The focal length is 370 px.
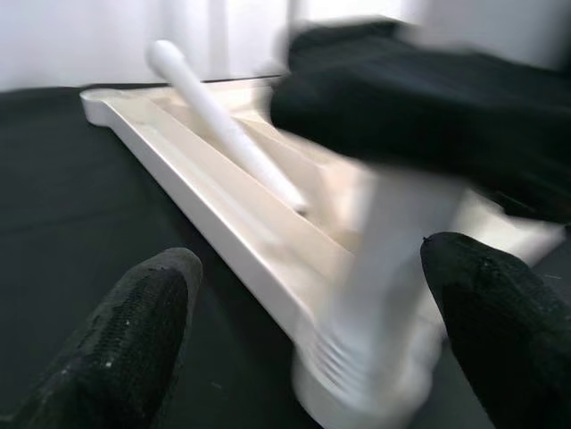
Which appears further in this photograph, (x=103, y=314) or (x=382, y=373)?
(x=382, y=373)

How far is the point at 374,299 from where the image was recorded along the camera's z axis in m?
0.114

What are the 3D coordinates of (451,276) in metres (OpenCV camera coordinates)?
(0.037, 0.014, 0.081)

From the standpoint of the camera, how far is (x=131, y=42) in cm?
58.7

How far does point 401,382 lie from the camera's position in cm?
13.7

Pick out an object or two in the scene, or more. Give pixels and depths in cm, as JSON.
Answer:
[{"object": "white table leg", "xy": [375, 294], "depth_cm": 11.2}]

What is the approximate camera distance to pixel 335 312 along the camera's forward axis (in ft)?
0.418

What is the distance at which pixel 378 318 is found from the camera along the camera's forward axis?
11.6cm

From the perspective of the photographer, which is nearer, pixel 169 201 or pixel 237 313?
pixel 237 313

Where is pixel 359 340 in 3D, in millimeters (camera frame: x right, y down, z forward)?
(24, 43, 123)

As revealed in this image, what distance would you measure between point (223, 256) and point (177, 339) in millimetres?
145

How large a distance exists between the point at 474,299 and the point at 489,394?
18mm

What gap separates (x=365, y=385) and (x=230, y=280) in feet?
0.365

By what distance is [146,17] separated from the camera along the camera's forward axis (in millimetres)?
580

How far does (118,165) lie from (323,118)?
12.75 inches

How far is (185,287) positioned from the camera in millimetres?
86

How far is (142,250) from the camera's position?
9.67 inches

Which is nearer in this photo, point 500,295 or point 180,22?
point 500,295
